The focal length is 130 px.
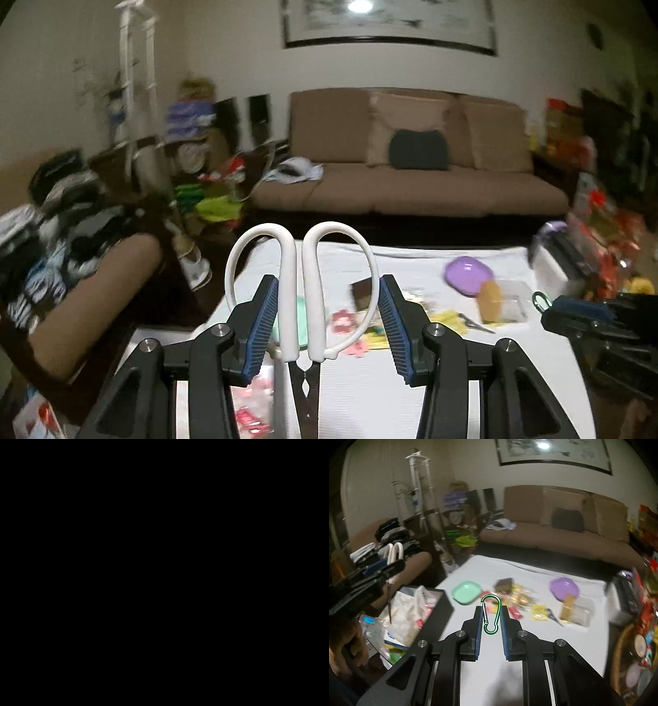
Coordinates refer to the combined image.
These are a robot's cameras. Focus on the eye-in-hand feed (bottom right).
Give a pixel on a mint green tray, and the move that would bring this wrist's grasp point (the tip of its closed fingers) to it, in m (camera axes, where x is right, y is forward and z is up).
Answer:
(467, 592), offset (-0.110, 0.457, -0.044)

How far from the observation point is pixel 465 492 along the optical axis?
1.682 meters

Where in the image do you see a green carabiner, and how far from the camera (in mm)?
(491, 614), 474 mm

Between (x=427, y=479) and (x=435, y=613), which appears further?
(x=427, y=479)

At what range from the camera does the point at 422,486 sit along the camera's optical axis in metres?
1.129

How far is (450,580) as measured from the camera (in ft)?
2.264

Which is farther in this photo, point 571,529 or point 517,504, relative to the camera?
point 517,504

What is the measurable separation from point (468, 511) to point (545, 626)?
1.930 m

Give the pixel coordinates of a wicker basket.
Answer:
(621, 644)

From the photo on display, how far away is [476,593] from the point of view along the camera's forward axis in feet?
1.862

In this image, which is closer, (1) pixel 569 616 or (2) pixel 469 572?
(1) pixel 569 616

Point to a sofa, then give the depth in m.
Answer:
[555, 537], 1.013 m

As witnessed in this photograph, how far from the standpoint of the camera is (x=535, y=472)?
48.53 inches

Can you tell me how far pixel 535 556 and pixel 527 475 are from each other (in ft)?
4.086

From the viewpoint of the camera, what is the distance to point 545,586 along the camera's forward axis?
54.8cm

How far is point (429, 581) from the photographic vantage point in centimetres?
111.3

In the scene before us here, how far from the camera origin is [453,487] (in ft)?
5.449

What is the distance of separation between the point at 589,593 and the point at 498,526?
1.112 meters

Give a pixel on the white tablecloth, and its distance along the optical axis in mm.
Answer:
(493,675), 283 mm

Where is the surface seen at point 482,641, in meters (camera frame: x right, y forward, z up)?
(-0.026, 0.383, -0.224)

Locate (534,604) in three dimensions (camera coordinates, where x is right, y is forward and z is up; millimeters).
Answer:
(178, 477, -117)

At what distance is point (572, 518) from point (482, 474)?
151.6cm

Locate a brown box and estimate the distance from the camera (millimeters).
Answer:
(504, 585), 514 millimeters
